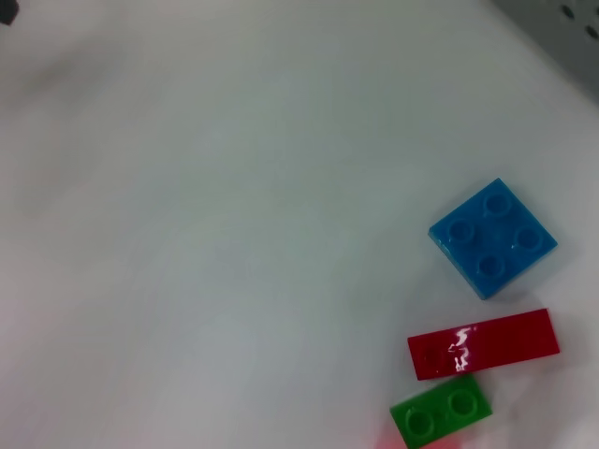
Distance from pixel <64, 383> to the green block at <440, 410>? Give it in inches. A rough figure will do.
6 in.

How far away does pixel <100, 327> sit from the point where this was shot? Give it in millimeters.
232 mm.

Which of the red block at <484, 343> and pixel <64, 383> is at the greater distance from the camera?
Pixel <64, 383>.

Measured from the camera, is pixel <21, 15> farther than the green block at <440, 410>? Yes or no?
Yes.

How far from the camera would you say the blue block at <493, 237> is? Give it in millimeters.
204 mm.

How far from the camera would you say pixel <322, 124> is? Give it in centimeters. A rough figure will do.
23 cm.

